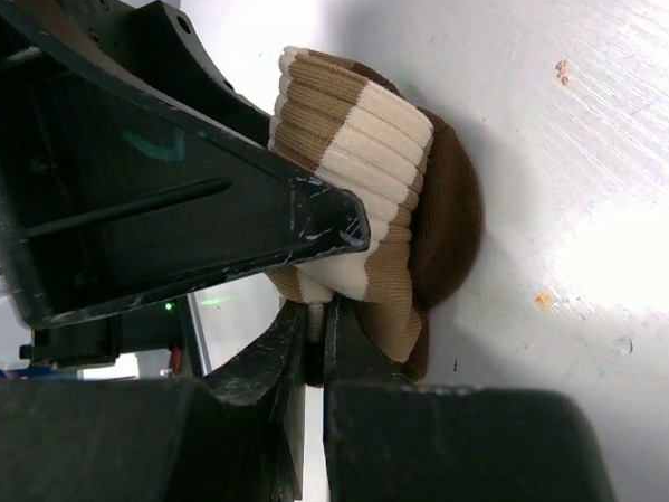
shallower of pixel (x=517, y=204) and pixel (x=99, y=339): pixel (x=517, y=204)
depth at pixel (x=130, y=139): 10.8cm
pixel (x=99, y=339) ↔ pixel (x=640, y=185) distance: 46.3cm
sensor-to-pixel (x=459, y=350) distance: 13.7cm
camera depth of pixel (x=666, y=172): 8.6cm
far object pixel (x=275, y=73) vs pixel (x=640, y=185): pixel (x=275, y=73)
